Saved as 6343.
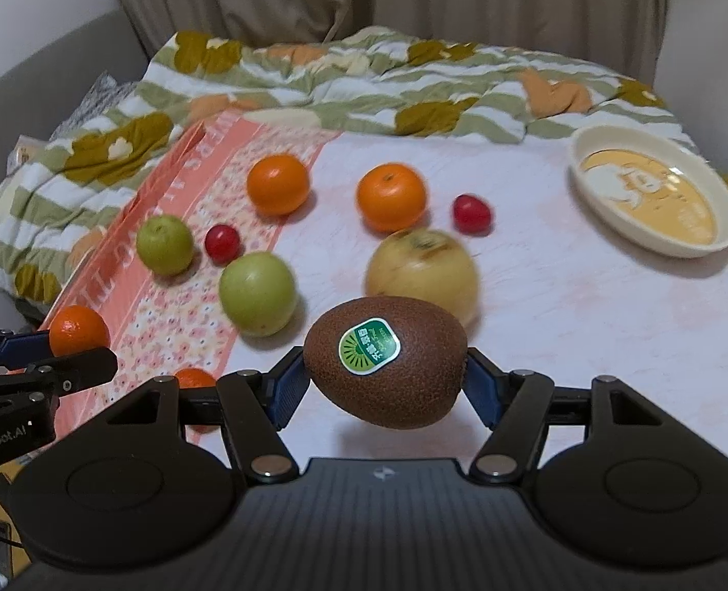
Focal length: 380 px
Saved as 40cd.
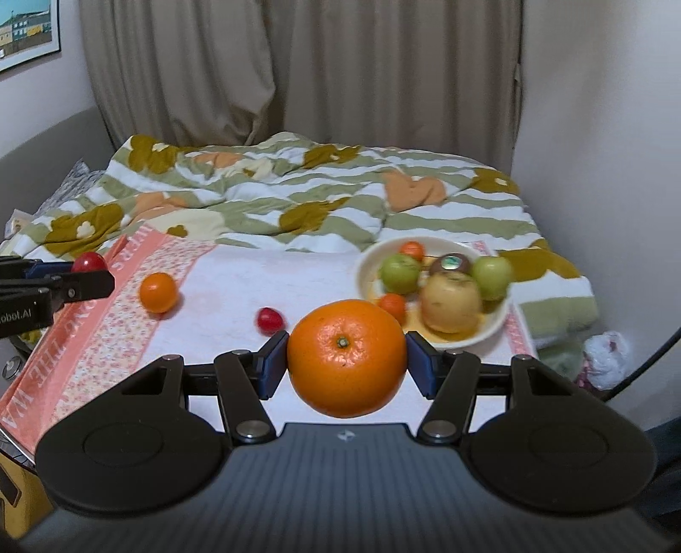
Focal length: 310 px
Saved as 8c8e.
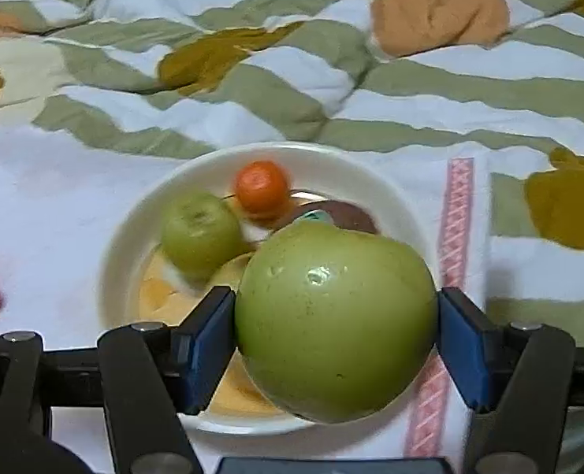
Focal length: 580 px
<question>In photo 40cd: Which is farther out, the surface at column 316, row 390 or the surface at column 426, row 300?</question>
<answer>the surface at column 426, row 300</answer>
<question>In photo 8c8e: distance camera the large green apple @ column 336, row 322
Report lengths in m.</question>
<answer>about 0.121 metres</answer>
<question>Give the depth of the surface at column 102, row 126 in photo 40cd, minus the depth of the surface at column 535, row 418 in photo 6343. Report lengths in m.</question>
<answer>1.179 metres</answer>
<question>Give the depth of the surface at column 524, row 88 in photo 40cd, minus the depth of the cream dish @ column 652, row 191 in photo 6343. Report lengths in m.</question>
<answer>0.751 metres</answer>
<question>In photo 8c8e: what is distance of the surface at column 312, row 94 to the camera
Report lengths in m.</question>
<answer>about 0.732 metres</answer>
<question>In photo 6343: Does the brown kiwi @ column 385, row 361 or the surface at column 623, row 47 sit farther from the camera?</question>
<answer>the surface at column 623, row 47</answer>
